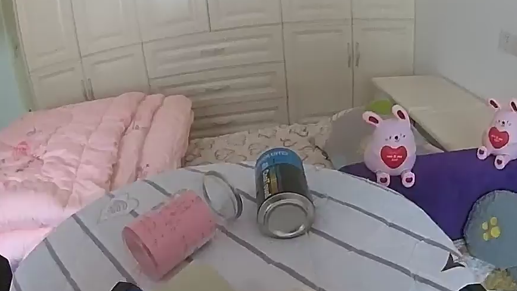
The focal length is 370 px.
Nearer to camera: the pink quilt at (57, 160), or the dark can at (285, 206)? the dark can
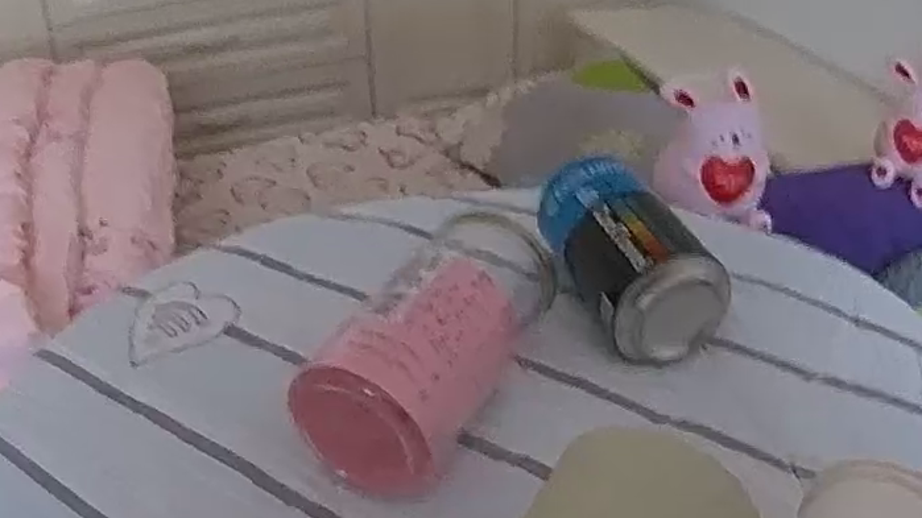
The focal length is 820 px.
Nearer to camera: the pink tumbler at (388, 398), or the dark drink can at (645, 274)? the pink tumbler
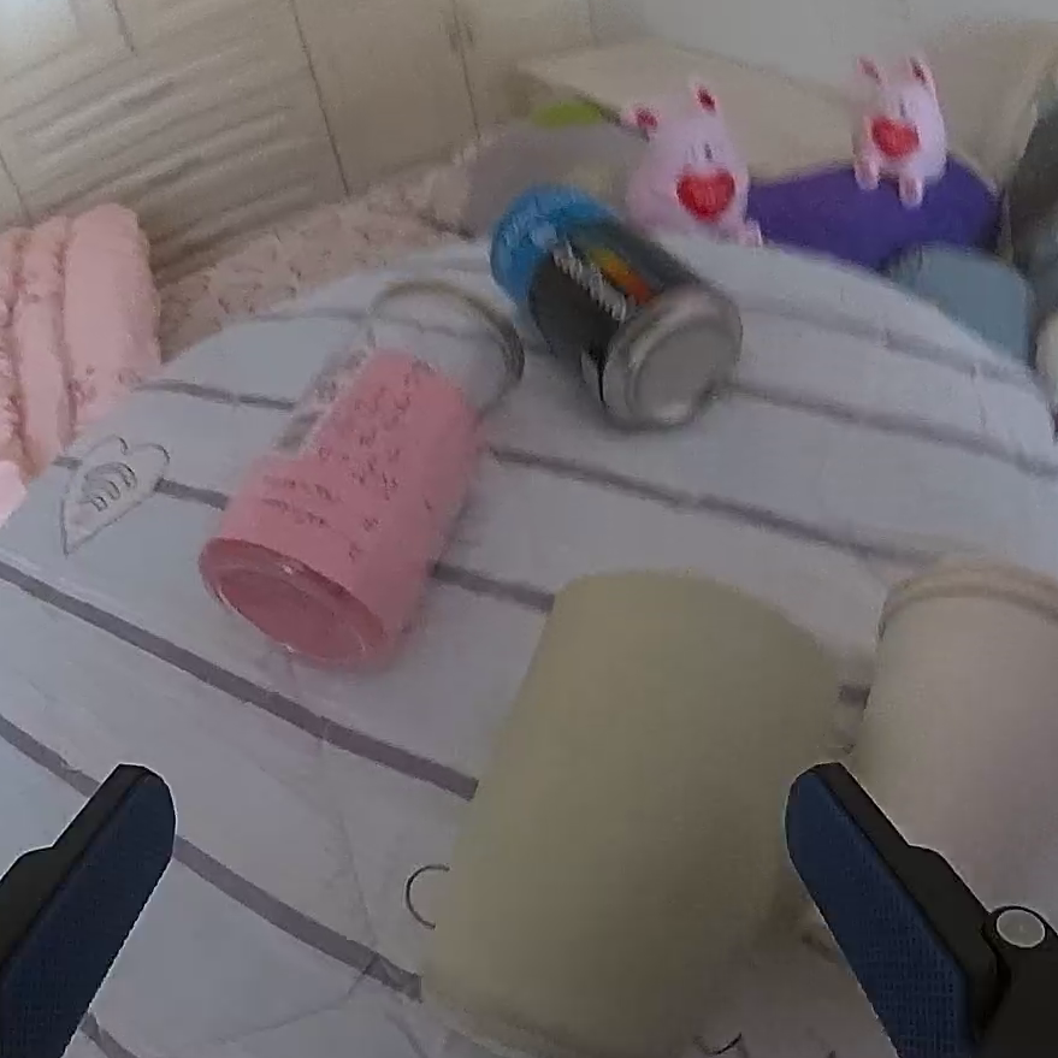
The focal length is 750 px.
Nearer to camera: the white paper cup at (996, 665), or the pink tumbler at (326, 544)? the white paper cup
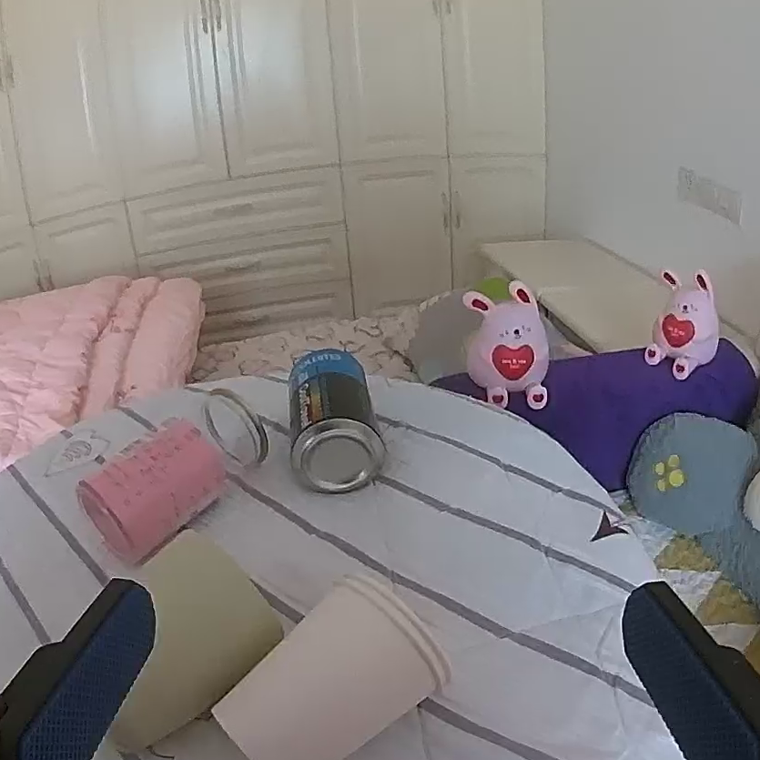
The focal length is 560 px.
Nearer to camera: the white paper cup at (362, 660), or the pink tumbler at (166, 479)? the white paper cup
